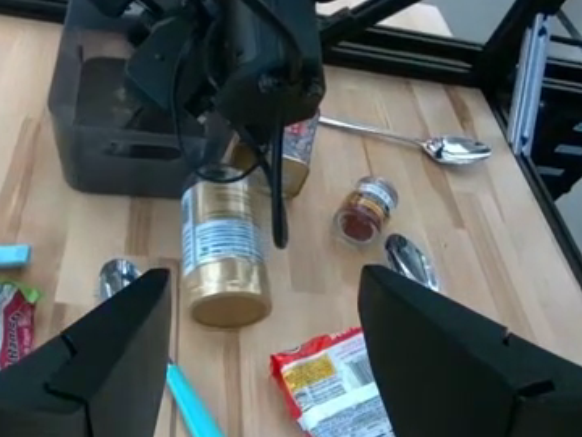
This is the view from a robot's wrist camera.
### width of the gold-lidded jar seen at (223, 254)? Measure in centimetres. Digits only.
5.4

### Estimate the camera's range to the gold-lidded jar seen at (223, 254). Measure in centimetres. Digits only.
34.7

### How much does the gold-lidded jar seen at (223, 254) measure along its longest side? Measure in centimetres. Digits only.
10.2

